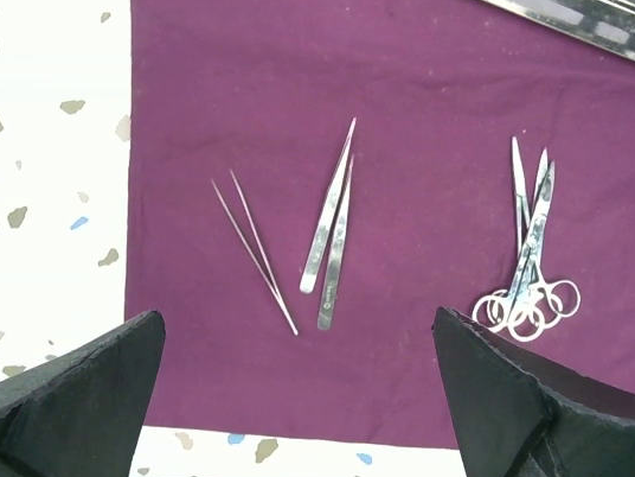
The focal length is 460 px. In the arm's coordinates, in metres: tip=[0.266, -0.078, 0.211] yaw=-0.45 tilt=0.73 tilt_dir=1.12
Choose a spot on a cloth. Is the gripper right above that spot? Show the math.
Cloth: at (263, 48)
Going straight down, the gripper lands at: (310, 241)
Gap right in the image ≈ -0.035 m
Gap up in the image ≈ 0.139 m
Image right, in the arm's axes = (cos(yaw), sin(yaw)) = (cos(-0.45), sin(-0.45)) = (0.900, -0.435)
Image up, in the arm's axes = (-sin(yaw), cos(yaw)) = (0.435, 0.900)
Move = gap right × image right + gap up × image up = -0.035 × (0.900, -0.435) + 0.139 × (0.435, 0.900) = (0.029, 0.140) m
Goal = tip + move = (0.266, -0.078) + (0.029, 0.140) = (0.295, 0.062) m
Distance to move = √(0.029² + 0.140²) = 0.143 m
Lined up (within 0.02 m)? 0.143 ≥ 0.02, so no
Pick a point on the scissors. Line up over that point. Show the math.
Scissors: at (511, 306)
Going straight down, the gripper lands at: (310, 241)
Gap right in the image ≈ 0.152 m
Gap up in the image ≈ -0.049 m
Image right, in the arm's axes = (cos(yaw), sin(yaw)) = (cos(-0.45), sin(-0.45)) = (0.900, -0.435)
Image up, in the arm's axes = (-sin(yaw), cos(yaw)) = (0.435, 0.900)
Move = gap right × image right + gap up × image up = 0.152 × (0.900, -0.435) + (-0.049) × (0.435, 0.900) = (0.115, -0.110) m
Goal = tip + move = (0.266, -0.078) + (0.115, -0.110) = (0.381, -0.188) m
Distance to move = √(0.115² + (-0.110)²) = 0.159 m
Already lined up (within 0.02 m)? 0.159 ≥ 0.02, so no
